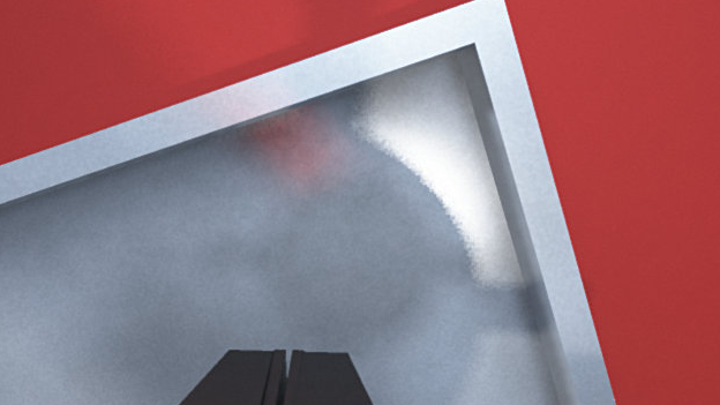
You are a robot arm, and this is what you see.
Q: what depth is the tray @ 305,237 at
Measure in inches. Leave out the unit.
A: 5.0
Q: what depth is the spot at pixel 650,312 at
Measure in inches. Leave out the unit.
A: 5.2
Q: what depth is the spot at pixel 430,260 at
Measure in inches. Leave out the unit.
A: 5.0
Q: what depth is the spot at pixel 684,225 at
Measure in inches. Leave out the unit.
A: 5.0
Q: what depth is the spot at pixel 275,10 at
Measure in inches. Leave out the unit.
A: 4.8
